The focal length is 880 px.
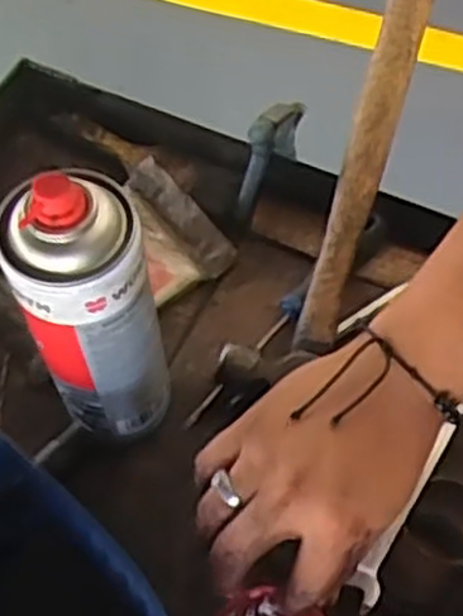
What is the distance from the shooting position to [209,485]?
43.8 centimetres

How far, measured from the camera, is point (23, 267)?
398mm

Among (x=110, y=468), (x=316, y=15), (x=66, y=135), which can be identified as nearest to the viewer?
(x=110, y=468)

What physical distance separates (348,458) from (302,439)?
0.023 metres

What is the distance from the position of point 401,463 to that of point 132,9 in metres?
1.533

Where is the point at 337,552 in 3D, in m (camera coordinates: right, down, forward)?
(0.050, 0.115, 0.411)

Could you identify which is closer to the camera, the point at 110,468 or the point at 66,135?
the point at 110,468

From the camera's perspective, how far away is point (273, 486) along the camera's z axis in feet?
1.367

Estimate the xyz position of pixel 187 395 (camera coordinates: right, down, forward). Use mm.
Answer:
(-28, 57, 578)

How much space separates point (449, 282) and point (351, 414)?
0.078 meters

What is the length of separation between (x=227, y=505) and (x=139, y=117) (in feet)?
1.082

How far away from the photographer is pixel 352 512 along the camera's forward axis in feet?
1.323

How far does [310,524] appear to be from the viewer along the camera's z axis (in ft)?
1.340

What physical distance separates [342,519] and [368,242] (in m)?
0.247

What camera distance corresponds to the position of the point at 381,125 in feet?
1.960

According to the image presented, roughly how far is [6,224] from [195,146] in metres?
0.272

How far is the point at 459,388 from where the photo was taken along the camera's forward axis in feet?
1.378

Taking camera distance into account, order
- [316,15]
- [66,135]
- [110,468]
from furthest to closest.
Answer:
[316,15] → [66,135] → [110,468]

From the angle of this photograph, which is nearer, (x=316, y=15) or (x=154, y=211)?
(x=154, y=211)

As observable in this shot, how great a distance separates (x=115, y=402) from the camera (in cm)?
50.4

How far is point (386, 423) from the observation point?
41.7 centimetres

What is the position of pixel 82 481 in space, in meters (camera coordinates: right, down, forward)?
(-0.087, 0.103, 0.530)

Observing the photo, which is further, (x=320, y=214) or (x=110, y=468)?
(x=320, y=214)
